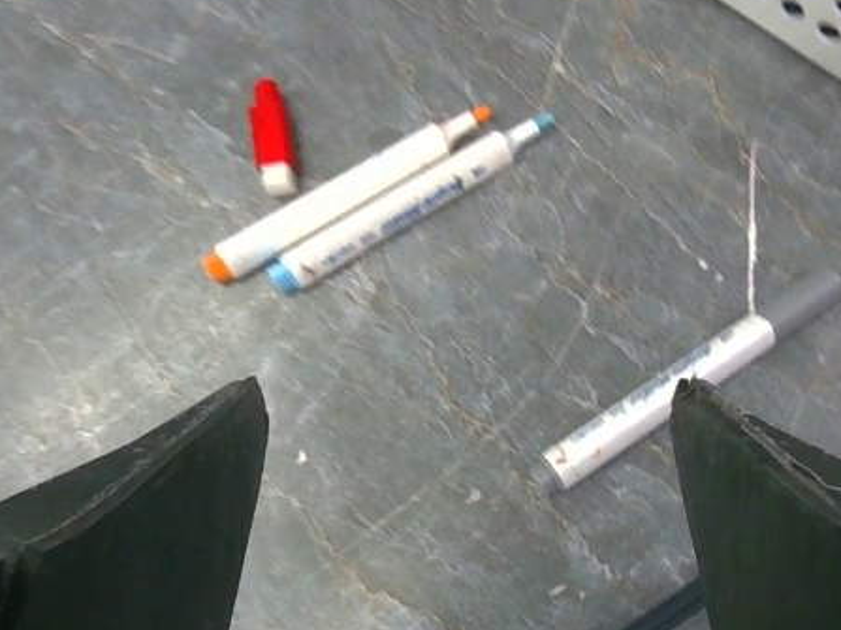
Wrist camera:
Operator: Tracing a straight line with your finger from the blue-ended pen near (460, 172) toward the grey-ended white pen near (747, 339), do you move right or left?
Robot: right
Operator: If a pointer landed on the blue-ended pen near (460, 172) when it was meant for the grey-ended white pen near (747, 339), which direction would correct it, right or left?
Robot: right
